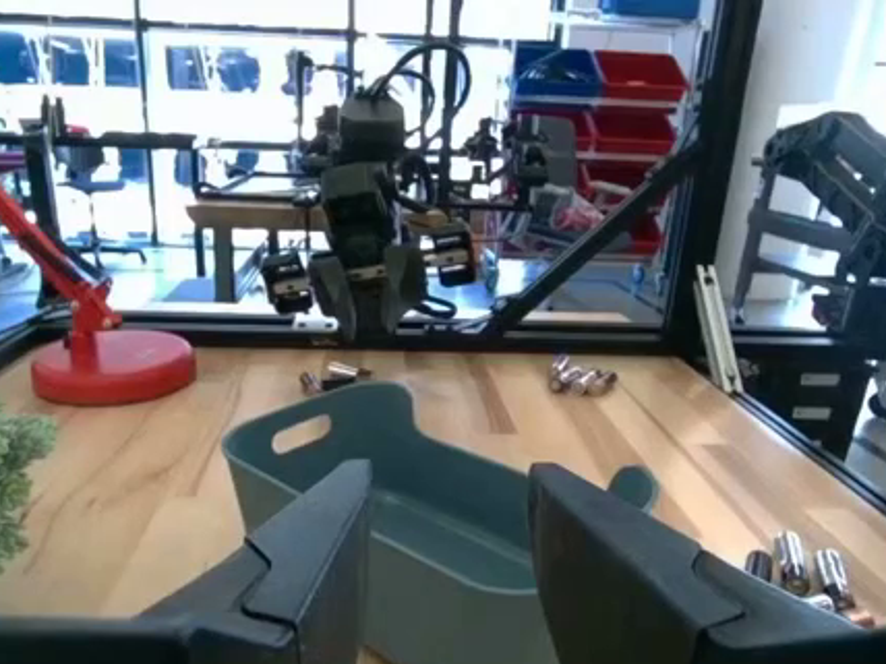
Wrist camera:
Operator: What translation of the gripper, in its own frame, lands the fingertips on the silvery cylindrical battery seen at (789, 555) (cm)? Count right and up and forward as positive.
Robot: [22.2, -17.4, 23.6]
